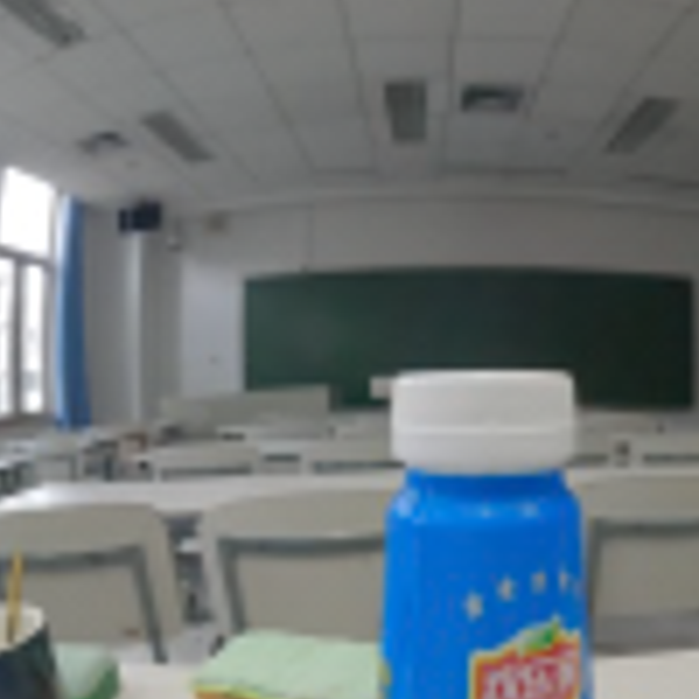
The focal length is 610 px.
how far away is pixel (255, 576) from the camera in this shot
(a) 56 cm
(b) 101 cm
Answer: (b)
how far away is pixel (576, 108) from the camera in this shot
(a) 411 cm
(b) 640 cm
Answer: (a)
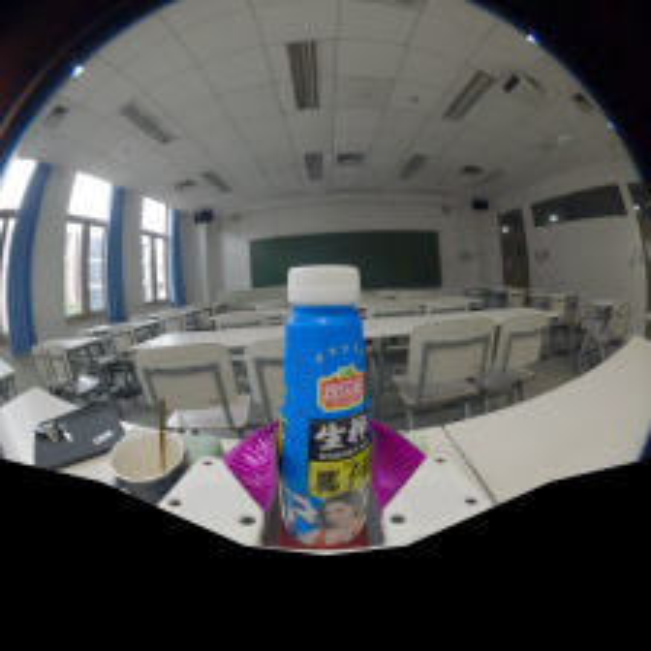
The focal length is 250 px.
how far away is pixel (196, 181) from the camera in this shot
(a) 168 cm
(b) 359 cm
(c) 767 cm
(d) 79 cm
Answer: (b)
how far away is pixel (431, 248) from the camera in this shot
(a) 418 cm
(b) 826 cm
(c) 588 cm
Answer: (c)
